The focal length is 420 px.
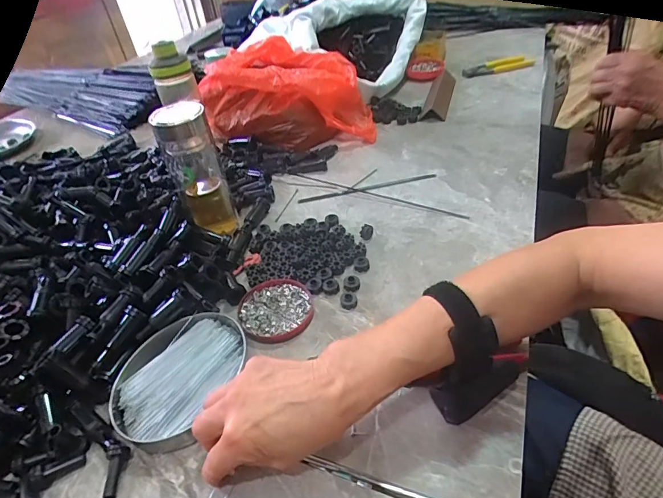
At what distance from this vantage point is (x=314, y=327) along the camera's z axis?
44.6cm

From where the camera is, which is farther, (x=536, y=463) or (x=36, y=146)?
(x=36, y=146)

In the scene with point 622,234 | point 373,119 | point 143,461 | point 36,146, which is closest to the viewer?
point 622,234

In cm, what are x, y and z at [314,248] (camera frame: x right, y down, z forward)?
(-2.1, -0.1, 52.7)

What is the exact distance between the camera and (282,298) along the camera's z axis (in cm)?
47.6

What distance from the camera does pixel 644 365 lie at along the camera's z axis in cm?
61.5

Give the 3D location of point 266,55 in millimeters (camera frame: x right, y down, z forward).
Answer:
(-129, -383, 831)

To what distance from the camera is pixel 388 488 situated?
0.32 metres

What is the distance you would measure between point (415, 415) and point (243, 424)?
0.512 ft

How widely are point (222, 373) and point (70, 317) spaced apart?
169mm

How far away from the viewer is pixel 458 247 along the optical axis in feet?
1.69

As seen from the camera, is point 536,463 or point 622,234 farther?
point 536,463

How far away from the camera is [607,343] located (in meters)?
0.65

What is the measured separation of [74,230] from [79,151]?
0.36 meters

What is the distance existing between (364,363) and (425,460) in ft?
0.34

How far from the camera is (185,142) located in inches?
19.18

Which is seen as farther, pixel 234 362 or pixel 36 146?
pixel 36 146

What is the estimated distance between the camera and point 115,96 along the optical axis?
0.94 metres

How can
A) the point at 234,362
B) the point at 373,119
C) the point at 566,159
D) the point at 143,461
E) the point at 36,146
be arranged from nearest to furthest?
the point at 143,461 < the point at 234,362 < the point at 373,119 < the point at 36,146 < the point at 566,159

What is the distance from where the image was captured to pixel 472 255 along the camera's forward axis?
0.50 m

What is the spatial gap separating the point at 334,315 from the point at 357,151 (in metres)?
0.36

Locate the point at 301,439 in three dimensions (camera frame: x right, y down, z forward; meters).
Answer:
(-0.021, 0.129, 0.286)

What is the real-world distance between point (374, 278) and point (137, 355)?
0.27m
